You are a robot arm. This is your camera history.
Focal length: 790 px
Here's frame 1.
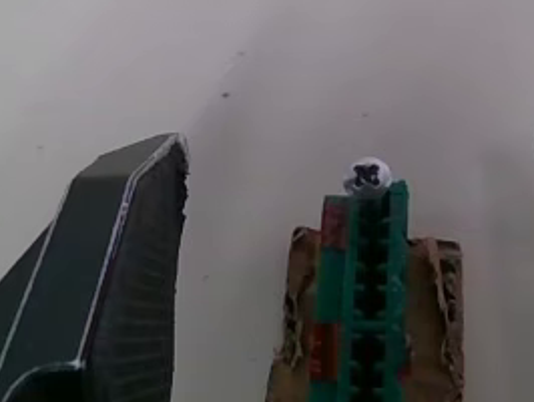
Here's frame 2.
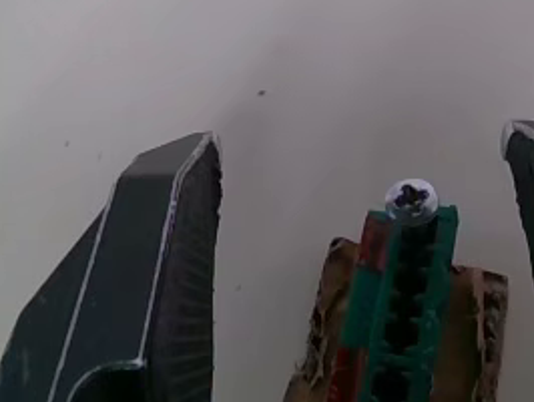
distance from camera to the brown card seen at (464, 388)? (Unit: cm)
9.3 centimetres
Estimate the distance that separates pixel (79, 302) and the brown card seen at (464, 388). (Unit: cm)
4.9 centimetres
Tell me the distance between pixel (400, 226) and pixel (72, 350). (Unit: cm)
4.1 centimetres
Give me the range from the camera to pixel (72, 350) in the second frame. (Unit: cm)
6.3 centimetres
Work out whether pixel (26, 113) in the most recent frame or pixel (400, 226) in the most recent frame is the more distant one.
pixel (26, 113) in the most recent frame
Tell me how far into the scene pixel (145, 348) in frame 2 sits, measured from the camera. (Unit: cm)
6.2 centimetres
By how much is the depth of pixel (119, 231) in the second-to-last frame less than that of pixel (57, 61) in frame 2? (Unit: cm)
5.9 centimetres
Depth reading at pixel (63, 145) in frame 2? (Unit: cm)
12.4 centimetres
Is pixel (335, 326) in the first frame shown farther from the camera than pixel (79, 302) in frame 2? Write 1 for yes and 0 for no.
1
